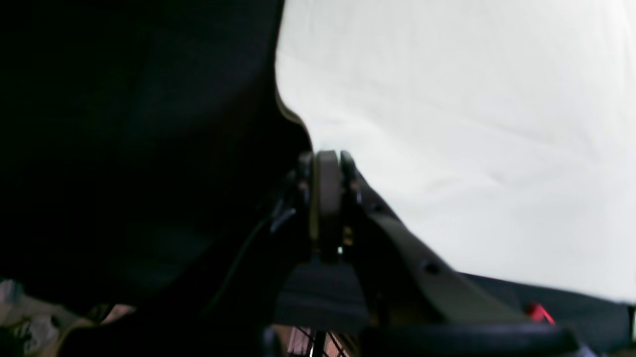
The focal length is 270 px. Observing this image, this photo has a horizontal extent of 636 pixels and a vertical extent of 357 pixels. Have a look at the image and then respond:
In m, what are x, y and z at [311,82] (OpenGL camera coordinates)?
(-0.007, 0.064, -0.173)

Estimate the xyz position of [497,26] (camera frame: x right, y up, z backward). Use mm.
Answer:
(135, 120, -207)

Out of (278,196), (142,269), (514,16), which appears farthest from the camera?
(514,16)

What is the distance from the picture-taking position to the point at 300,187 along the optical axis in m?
0.09

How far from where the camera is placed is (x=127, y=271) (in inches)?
5.84

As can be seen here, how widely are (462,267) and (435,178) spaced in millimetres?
67

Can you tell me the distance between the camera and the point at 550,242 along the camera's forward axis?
208mm

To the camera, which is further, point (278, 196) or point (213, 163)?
point (213, 163)

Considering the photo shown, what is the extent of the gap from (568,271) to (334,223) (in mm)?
233

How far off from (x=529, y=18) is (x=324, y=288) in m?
0.26

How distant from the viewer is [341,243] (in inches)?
3.90

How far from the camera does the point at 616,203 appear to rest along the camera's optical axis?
228 millimetres

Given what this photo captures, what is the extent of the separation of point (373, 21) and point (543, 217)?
0.637 feet

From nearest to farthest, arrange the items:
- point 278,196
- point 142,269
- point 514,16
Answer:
point 278,196 < point 142,269 < point 514,16

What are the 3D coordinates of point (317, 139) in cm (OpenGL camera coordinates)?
(-0.3, 2.6, -16.7)

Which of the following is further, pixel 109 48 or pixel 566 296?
pixel 566 296

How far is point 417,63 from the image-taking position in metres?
0.19

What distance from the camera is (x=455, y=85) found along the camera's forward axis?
195 millimetres

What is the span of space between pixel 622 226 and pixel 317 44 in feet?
0.99

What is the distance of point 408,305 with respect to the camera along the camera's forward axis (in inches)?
2.42

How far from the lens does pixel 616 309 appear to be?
0.781 feet

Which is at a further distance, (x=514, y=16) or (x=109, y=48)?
(x=514, y=16)
